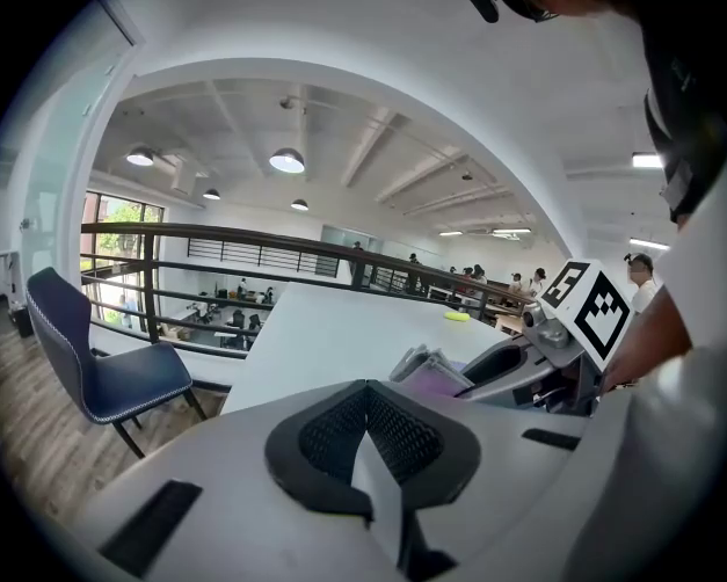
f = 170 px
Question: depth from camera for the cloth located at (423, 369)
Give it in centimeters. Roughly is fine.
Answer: 16

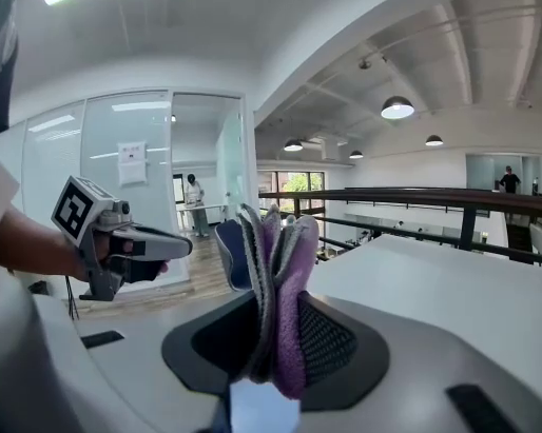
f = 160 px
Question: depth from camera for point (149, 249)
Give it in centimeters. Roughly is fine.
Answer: 18

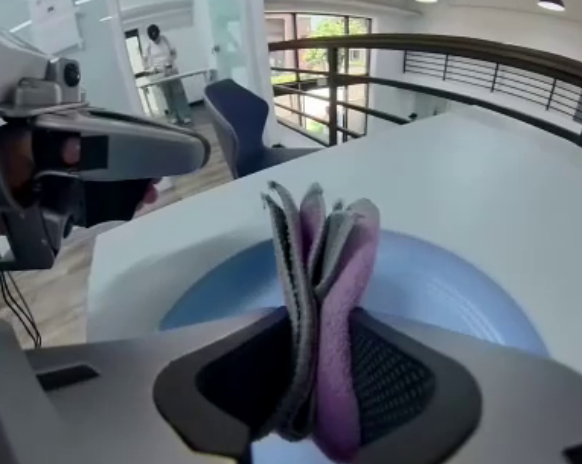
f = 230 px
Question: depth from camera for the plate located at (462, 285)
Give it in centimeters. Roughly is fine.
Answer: 14

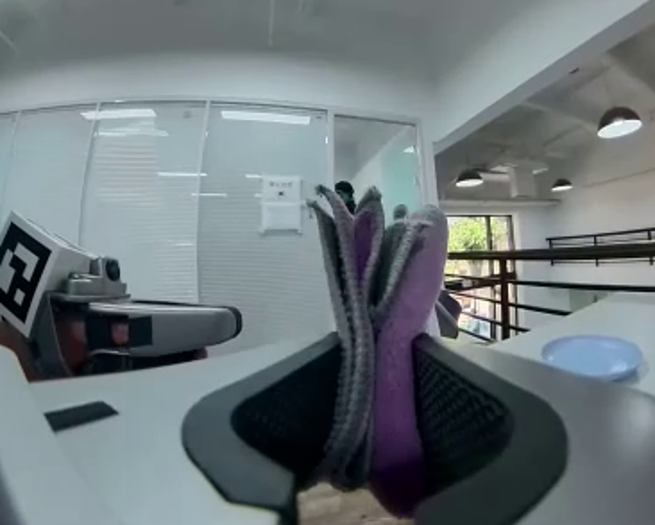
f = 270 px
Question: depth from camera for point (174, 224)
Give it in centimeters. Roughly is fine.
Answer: 221

